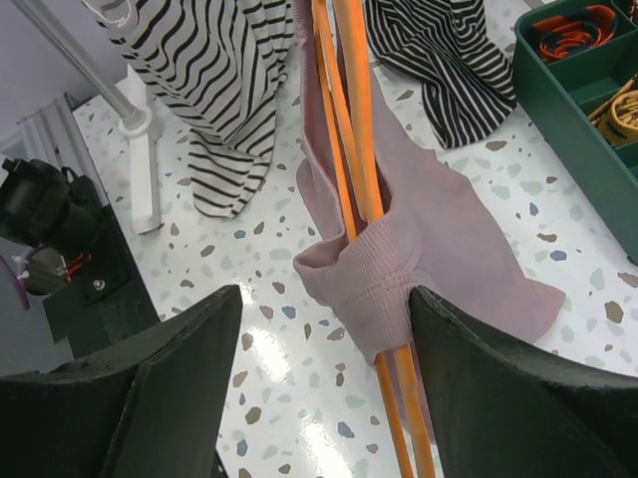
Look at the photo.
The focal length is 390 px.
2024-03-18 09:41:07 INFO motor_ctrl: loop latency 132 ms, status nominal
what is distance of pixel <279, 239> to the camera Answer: Approximately 48 cm
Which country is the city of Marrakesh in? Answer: Morocco
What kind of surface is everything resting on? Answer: It is a white, terrazzo-style surface with scattered grey and brown flecks.
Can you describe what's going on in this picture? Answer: A dark gripper is reaching over a speckled surface toward a dusty mauve cloth draped around long orange strips. Striped black and white fabric hangs or lies nearby, and a green compartmented container holding coiled items sits at the upper right. On the left there is a metal pole with a white base and some dark equipment.
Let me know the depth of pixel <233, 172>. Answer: Approximately 52 cm
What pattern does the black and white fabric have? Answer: Stripes
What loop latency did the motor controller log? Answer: 132 ms
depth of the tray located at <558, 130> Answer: Approximately 42 cm
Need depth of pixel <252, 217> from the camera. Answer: Approximately 49 cm
